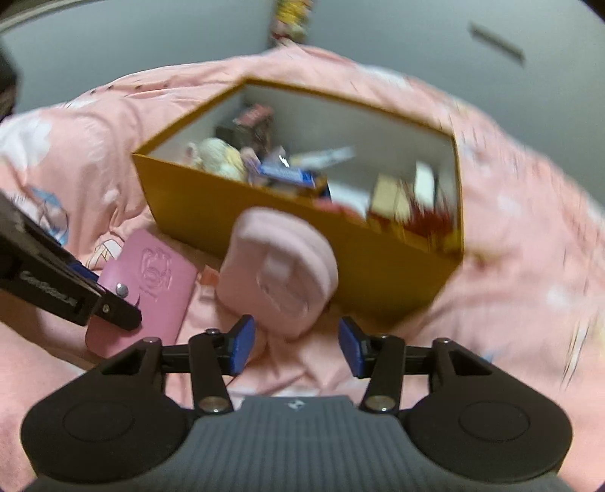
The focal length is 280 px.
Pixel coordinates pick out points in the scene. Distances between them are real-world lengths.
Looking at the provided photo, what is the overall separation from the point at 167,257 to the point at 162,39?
164.9 centimetres

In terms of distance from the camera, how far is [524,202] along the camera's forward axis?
0.529 metres

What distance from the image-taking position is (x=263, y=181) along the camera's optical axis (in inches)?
11.09

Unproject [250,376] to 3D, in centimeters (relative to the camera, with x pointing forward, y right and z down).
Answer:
(23.2, -4.3, 10.7)

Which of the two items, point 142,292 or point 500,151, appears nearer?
point 142,292

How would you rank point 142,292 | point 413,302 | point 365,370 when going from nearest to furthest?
point 365,370 < point 142,292 < point 413,302

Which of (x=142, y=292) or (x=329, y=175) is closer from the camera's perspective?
(x=142, y=292)

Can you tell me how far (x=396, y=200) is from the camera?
0.289 metres

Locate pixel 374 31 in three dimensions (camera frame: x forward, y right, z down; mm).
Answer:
(1566, 564, -1659)

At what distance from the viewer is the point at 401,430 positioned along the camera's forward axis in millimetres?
46

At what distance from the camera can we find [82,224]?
25.2 cm

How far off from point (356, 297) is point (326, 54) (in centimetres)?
121.7

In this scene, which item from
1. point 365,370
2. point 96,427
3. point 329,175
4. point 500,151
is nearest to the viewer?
point 96,427

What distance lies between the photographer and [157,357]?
7.4cm

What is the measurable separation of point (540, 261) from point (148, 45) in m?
1.802

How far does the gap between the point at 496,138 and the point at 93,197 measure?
3.679 ft

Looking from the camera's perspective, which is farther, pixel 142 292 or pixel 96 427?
pixel 142 292

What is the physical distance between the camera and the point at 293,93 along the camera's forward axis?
13.35 inches

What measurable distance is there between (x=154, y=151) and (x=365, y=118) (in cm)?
25.8

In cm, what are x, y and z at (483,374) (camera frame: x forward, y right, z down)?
(6.2, 5.2, 3.4)

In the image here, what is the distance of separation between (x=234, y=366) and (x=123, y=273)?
14.9cm

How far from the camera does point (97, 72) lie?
913 mm

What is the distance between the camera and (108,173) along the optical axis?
10.55 inches
